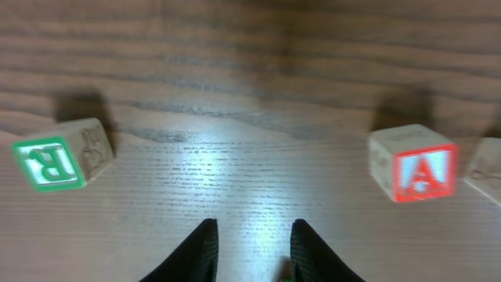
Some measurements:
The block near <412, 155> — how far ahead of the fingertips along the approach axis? Estimated 0.037m.
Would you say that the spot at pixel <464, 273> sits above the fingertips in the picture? No.
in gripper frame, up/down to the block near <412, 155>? You need 0.012m up.
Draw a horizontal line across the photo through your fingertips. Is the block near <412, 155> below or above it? The block near <412, 155> appears above the fingertips in the photo.
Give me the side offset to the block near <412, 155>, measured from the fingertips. 0.079m right, roughly.
